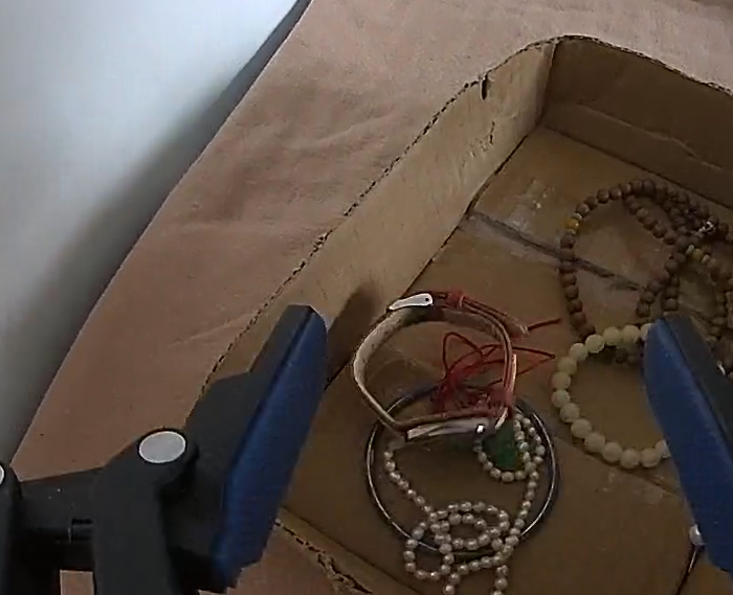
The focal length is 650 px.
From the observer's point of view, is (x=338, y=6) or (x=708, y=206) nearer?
(x=708, y=206)

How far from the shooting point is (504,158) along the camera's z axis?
1.036 feet

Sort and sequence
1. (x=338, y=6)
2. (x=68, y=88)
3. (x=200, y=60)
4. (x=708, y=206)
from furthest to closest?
(x=338, y=6)
(x=200, y=60)
(x=708, y=206)
(x=68, y=88)

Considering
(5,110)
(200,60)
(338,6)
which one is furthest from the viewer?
(338,6)

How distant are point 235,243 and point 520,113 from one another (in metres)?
0.156

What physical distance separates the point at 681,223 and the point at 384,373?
0.518 feet

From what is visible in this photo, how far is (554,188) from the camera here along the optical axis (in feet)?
1.005

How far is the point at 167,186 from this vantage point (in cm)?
35.4

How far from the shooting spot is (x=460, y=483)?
22.9 cm

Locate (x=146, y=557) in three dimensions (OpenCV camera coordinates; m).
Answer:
(-0.027, 0.032, 0.070)

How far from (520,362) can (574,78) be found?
154 millimetres

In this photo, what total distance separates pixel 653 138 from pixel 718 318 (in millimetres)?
104

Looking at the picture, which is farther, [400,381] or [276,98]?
[276,98]

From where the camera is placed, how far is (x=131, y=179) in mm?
323

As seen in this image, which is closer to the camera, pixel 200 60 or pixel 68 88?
pixel 68 88

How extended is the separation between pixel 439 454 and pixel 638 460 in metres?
0.075

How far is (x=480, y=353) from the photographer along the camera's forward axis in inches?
10.26

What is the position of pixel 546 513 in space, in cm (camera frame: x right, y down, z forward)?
(6.1, 8.1, 22.0)

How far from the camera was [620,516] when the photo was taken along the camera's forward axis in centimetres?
21.6

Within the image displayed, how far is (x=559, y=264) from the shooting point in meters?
0.280

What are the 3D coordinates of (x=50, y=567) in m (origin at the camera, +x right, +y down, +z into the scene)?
(-0.047, 0.041, 0.081)

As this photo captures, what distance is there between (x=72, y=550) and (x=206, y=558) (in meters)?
0.021

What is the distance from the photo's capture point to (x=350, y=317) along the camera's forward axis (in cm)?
25.0
